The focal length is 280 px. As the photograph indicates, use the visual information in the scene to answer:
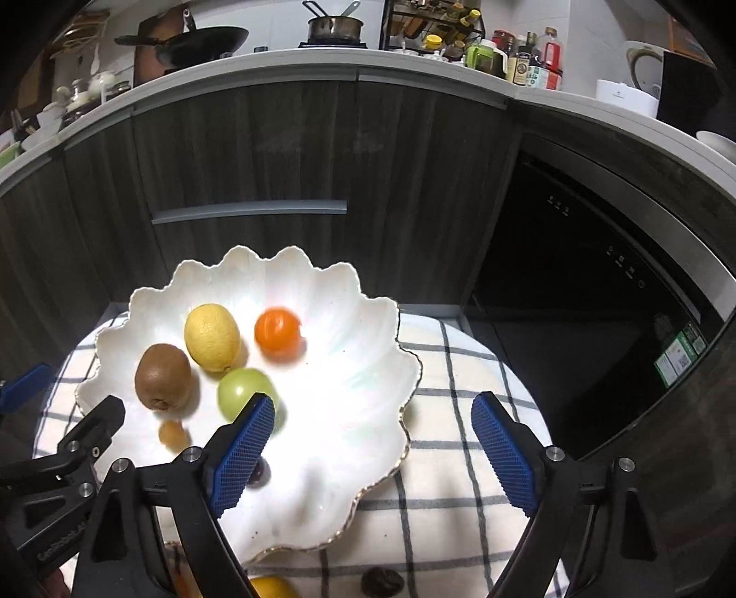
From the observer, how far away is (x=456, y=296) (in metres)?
0.93

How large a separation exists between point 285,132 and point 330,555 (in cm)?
72.5

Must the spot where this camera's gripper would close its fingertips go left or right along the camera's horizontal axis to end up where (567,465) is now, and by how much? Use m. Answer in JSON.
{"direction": "right", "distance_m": 0.056}

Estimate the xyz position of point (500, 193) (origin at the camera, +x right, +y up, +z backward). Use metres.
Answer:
(0.341, 0.327, -0.648)

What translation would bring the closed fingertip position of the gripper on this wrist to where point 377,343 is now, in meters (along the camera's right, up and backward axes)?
(0.003, 0.015, -0.103)

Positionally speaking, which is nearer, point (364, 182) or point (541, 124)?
point (541, 124)

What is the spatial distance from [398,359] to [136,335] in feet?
0.83

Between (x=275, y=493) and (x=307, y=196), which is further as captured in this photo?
(x=307, y=196)

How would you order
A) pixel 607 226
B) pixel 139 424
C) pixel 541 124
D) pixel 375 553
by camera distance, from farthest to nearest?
pixel 541 124
pixel 607 226
pixel 139 424
pixel 375 553

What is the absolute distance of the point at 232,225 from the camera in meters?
0.68

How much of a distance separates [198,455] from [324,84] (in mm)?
672

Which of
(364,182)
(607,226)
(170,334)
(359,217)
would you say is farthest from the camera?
(359,217)

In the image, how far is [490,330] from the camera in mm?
763

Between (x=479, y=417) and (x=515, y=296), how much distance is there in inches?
24.49

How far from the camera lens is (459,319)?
967 mm

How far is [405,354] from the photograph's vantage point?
0.20 m

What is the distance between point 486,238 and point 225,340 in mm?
744

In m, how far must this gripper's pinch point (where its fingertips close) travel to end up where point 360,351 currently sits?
0.12

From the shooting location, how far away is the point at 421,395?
255 mm

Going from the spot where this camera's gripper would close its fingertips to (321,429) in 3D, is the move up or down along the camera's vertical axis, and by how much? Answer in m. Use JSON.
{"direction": "down", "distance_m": 0.054}

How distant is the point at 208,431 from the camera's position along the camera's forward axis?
198 mm

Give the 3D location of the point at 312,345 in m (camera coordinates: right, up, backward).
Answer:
(-0.058, -0.027, -0.270)

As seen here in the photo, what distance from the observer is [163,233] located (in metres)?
0.65

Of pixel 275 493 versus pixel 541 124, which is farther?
pixel 541 124

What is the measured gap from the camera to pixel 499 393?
25.9 cm

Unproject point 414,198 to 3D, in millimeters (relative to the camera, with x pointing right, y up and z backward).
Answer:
(109, 303, -678)

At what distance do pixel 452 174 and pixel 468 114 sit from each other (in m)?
0.17
